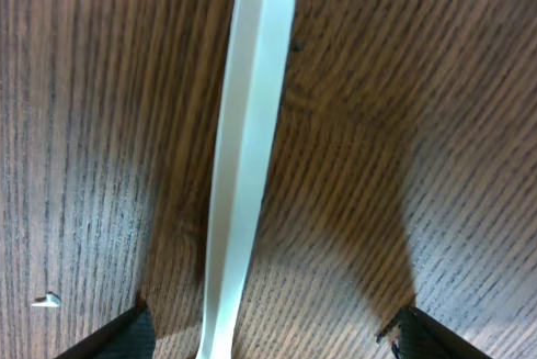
On the wrist camera, does the arm need to shift up or down to be pointed dead at the white spoon? Answer in JSON. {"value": "up"}
Sideways adjustment for the white spoon in centimetres? Answer in JSON. Positive means right. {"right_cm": -0.2}
